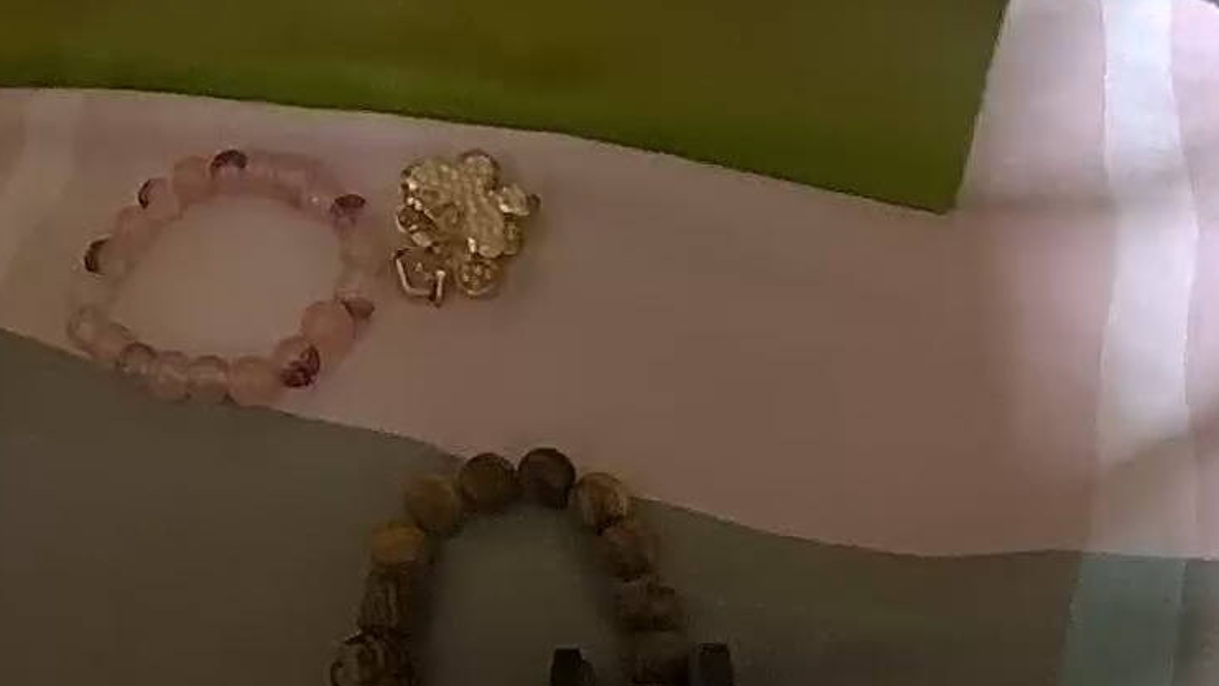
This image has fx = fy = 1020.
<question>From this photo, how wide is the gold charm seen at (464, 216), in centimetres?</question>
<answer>2.1 centimetres</answer>
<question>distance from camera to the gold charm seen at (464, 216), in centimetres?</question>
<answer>15.3 centimetres</answer>
